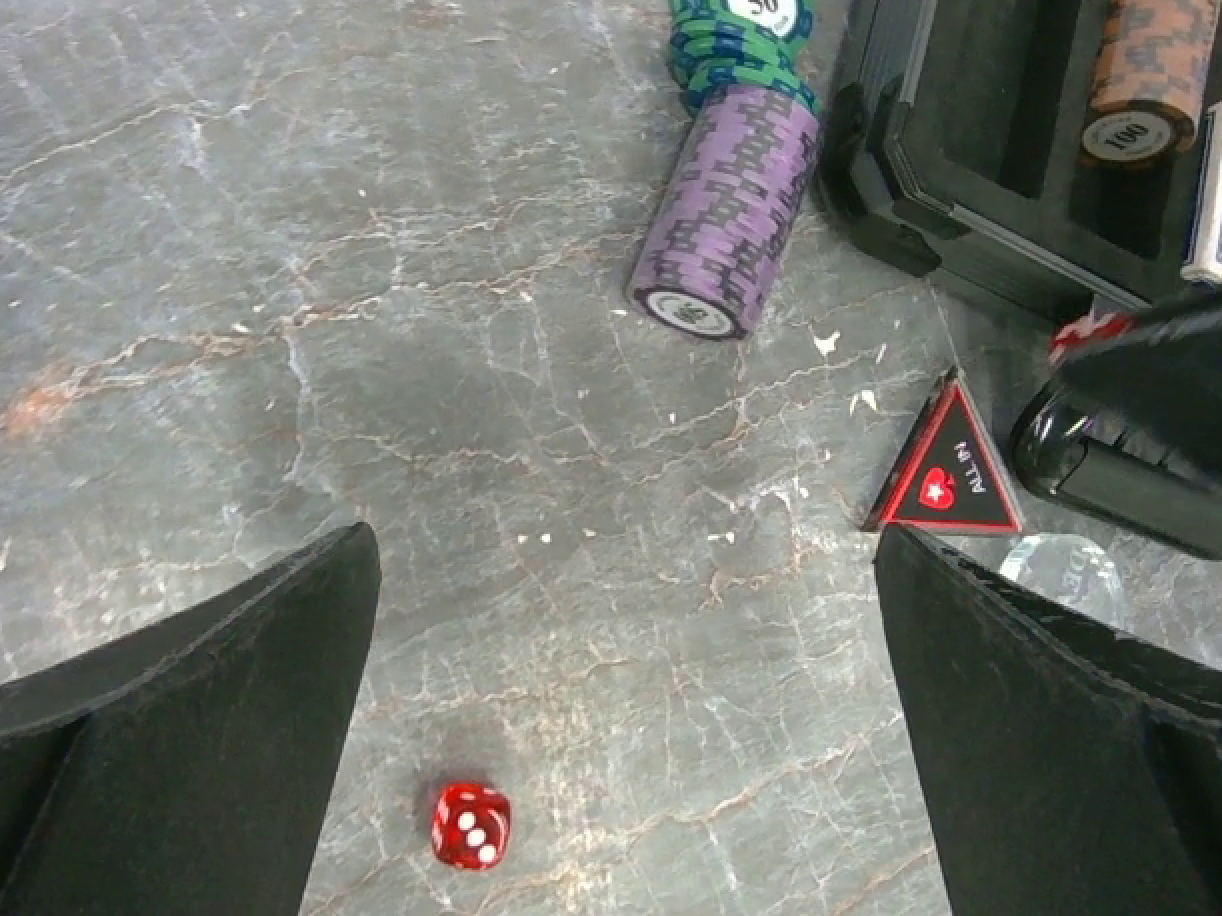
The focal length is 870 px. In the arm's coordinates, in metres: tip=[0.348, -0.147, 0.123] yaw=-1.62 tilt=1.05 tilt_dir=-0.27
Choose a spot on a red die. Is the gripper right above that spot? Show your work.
Red die: pixel (473, 811)
Going straight down, the gripper lands at: (495, 548)
Gap right in the image ≈ -0.008 m
Gap up in the image ≈ -0.069 m
Image right, in the arm's axes = (cos(yaw), sin(yaw)) = (cos(-1.62), sin(-1.62)) = (-0.049, -0.999)
Image up, in the arm's axes = (-sin(yaw), cos(yaw)) = (0.999, -0.049)
Move = gap right * image right + gap up * image up = -0.008 * (-0.049, -0.999) + (-0.069) * (0.999, -0.049) = (-0.069, 0.011) m
Goal = tip + move = (0.348, -0.147) + (-0.069, 0.011) = (0.279, -0.136) m
Length of the move = sqrt((-0.069)^2 + 0.011^2) = 0.070 m
Lined up (within 0.02 m)? 0.070 >= 0.02, so no
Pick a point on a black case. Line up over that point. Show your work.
Black case: pixel (969, 197)
Going straight down, the gripper lands at: (495, 548)
Gap right in the image ≈ 0.131 m
Gap up in the image ≈ 0.103 m
Image right, in the arm's axes = (cos(yaw), sin(yaw)) = (cos(-1.62), sin(-1.62)) = (-0.049, -0.999)
Image up, in the arm's axes = (-sin(yaw), cos(yaw)) = (0.999, -0.049)
Move = gap right * image right + gap up * image up = 0.131 * (-0.049, -0.999) + 0.103 * (0.999, -0.049) = (0.096, -0.136) m
Goal = tip + move = (0.348, -0.147) + (0.096, -0.136) = (0.444, -0.283) m
Length of the move = sqrt(0.096^2 + (-0.136)^2) = 0.166 m
Lined up to begin with (within 0.02 m)? 0.166 >= 0.02, so no
